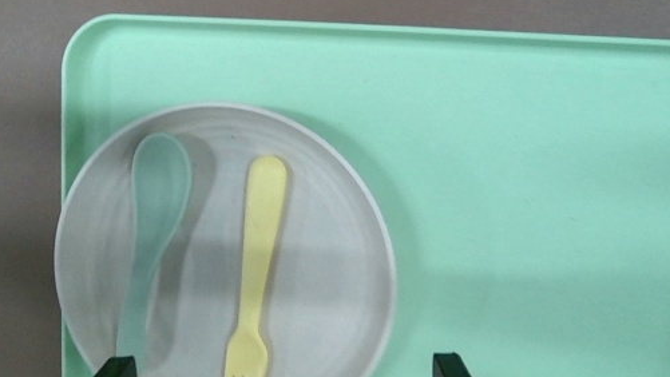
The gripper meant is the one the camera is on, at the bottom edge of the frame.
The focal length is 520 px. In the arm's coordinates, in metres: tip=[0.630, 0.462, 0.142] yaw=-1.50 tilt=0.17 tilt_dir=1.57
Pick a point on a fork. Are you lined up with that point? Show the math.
Fork: pixel (246, 356)
Going straight down, the gripper lands at: (340, 255)
Error right in the image ≈ -0.057 m
Error up in the image ≈ -0.063 m
Image right, in the arm's axes = (cos(yaw), sin(yaw)) = (cos(-1.50), sin(-1.50)) = (0.071, -0.997)
Image up, in the arm's axes = (-sin(yaw), cos(yaw)) = (0.997, 0.071)
Move = error right * image right + error up * image up = -0.057 * (0.071, -0.997) + (-0.063) * (0.997, 0.071) = (-0.067, 0.052) m
Target = tip + move = (0.630, 0.462) + (-0.067, 0.052) = (0.563, 0.514) m
Distance to move = sqrt((-0.067)^2 + 0.052^2) = 0.085 m
Lined up (within 0.02 m)? 0.085 >= 0.02, so no
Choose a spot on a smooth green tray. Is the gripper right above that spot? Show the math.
Smooth green tray: pixel (552, 175)
Going straight down, the gripper lands at: (340, 255)
Error right in the image ≈ 0.117 m
Error up in the image ≈ 0.047 m
Image right, in the arm's axes = (cos(yaw), sin(yaw)) = (cos(-1.50), sin(-1.50)) = (0.071, -0.997)
Image up, in the arm's axes = (-sin(yaw), cos(yaw)) = (0.997, 0.071)
Move = error right * image right + error up * image up = 0.117 * (0.071, -0.997) + 0.047 * (0.997, 0.071) = (0.055, -0.113) m
Target = tip + move = (0.630, 0.462) + (0.055, -0.113) = (0.685, 0.349) m
Distance to move = sqrt(0.055^2 + (-0.113)^2) = 0.126 m
Lined up (within 0.02 m)? 0.126 >= 0.02, so no
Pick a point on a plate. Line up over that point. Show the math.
Plate: pixel (330, 292)
Going straight down, the gripper lands at: (340, 255)
Error right in the image ≈ -0.006 m
Error up in the image ≈ -0.023 m
Image right, in the arm's axes = (cos(yaw), sin(yaw)) = (cos(-1.50), sin(-1.50)) = (0.071, -0.997)
Image up, in the arm's axes = (-sin(yaw), cos(yaw)) = (0.997, 0.071)
Move = error right * image right + error up * image up = -0.006 * (0.071, -0.997) + (-0.023) * (0.997, 0.071) = (-0.023, 0.004) m
Target = tip + move = (0.630, 0.462) + (-0.023, 0.004) = (0.607, 0.466) m
Distance to move = sqrt((-0.023)^2 + 0.004^2) = 0.023 m
Lined up to begin with (within 0.02 m)? 0.023 >= 0.02, so no
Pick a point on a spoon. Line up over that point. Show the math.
Spoon: pixel (161, 158)
Going straight down, the gripper lands at: (340, 255)
Error right in the image ≈ -0.098 m
Error up in the image ≈ 0.058 m
Image right, in the arm's axes = (cos(yaw), sin(yaw)) = (cos(-1.50), sin(-1.50)) = (0.071, -0.997)
Image up, in the arm's axes = (-sin(yaw), cos(yaw)) = (0.997, 0.071)
Move = error right * image right + error up * image up = -0.098 * (0.071, -0.997) + 0.058 * (0.997, 0.071) = (0.051, 0.102) m
Target = tip + move = (0.630, 0.462) + (0.051, 0.102) = (0.681, 0.564) m
Distance to move = sqrt(0.051^2 + 0.102^2) = 0.114 m
Lined up to begin with (within 0.02 m)? 0.114 >= 0.02, so no
